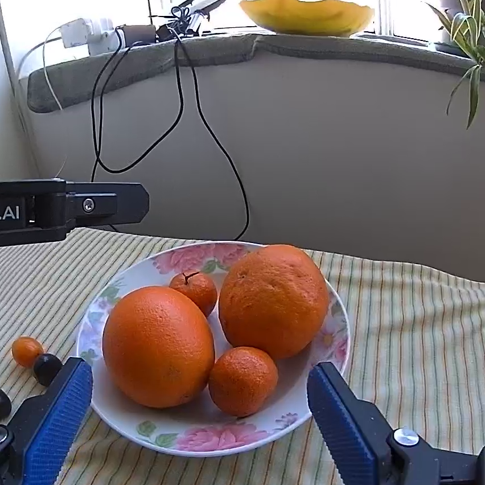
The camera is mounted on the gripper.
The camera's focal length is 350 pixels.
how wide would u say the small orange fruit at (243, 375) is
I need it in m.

About 0.03 meters

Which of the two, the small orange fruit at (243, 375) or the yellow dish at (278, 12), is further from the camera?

The yellow dish

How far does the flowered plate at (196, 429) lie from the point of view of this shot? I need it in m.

About 0.18 meters

